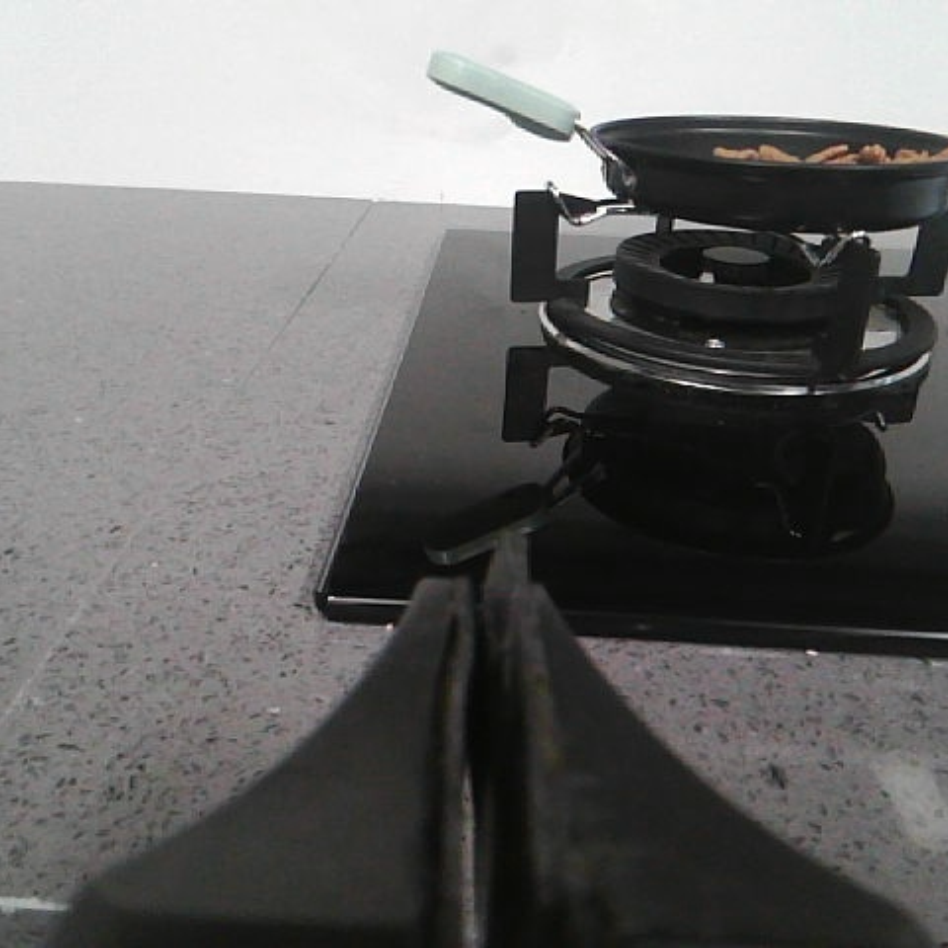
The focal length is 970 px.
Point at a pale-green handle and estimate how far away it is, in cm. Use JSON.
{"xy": [504, 93], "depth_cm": 37.8}
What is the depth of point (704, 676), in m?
0.234
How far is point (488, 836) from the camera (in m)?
0.102
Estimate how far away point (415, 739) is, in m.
0.080
